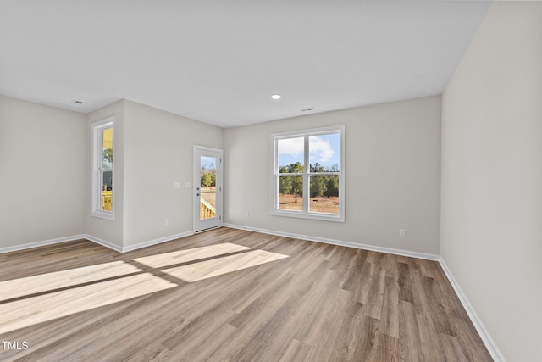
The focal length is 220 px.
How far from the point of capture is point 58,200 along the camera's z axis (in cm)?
432

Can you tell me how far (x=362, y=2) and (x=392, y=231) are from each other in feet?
11.0

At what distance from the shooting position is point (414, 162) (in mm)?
3615

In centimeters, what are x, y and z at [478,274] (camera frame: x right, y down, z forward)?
(181, 81, 192)

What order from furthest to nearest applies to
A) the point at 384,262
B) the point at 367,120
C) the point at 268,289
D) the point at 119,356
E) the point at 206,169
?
the point at 206,169
the point at 367,120
the point at 384,262
the point at 268,289
the point at 119,356

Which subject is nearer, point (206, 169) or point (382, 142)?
point (382, 142)

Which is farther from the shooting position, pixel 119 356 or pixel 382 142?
pixel 382 142

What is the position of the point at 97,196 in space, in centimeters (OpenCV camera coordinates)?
(-354, 31, 452)

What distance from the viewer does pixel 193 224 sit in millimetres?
5012

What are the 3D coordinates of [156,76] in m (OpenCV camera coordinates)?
(-1.52, -1.38, 2.93)

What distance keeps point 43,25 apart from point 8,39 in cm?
55

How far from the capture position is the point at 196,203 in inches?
200

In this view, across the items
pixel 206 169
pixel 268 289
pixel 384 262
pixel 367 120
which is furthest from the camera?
pixel 206 169

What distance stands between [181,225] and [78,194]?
2.18 meters

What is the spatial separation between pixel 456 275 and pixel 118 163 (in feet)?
16.9

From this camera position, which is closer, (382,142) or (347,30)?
(347,30)

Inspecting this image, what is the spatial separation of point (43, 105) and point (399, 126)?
6.40 metres

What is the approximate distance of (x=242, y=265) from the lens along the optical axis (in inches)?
127

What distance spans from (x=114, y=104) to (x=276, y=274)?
402cm

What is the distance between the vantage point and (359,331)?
1853 mm

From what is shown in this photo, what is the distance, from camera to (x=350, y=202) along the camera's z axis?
13.7ft

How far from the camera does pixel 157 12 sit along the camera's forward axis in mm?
1791

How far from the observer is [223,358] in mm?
1570
